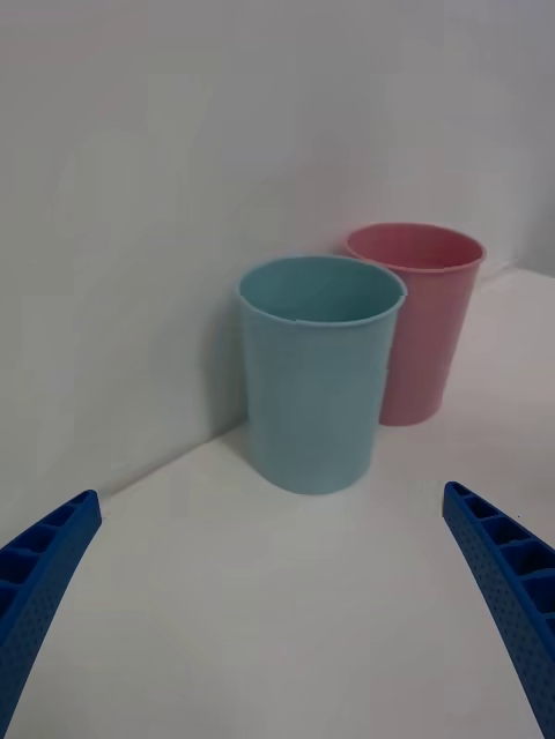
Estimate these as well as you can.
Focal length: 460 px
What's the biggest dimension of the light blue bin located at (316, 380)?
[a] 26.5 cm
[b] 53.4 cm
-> [a]
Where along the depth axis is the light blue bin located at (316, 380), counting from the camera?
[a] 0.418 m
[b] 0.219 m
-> [a]
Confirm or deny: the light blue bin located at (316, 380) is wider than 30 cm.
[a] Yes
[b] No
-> [b]
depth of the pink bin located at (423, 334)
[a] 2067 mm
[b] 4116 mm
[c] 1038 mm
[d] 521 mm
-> [d]
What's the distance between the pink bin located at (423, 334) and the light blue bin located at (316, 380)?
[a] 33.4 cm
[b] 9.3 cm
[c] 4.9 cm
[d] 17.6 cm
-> [d]
